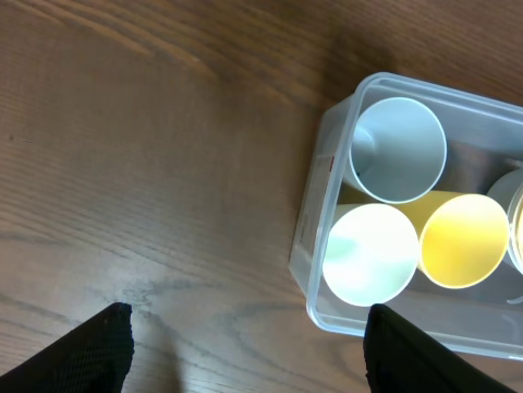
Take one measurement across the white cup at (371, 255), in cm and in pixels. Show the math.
True size ≈ 7.7 cm
Edges: (361, 305), (383, 204)
Apparent size = sqrt((383 - 361)^2 + (305 - 204)^2) = 103 px
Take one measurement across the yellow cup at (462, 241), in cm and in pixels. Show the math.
True size ≈ 7.4 cm
Edges: (442, 191), (478, 281)
Apparent size = sqrt((478 - 442)^2 + (281 - 191)^2) = 97 px
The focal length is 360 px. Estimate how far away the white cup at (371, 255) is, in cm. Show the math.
Depth = focal length * true size / apparent size = 360 * 7.7 / 103 = 26.9 cm
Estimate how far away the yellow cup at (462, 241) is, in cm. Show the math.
Depth = focal length * true size / apparent size = 360 * 7.4 / 97 = 27.5 cm
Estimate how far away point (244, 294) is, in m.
0.344
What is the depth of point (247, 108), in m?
0.327
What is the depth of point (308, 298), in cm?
24.6
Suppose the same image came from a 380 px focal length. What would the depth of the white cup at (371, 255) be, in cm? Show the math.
Depth = focal length * true size / apparent size = 380 * 7.7 / 103 = 28.4 cm
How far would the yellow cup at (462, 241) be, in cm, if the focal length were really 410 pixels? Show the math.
Depth = focal length * true size / apparent size = 410 * 7.4 / 97 = 31.3 cm
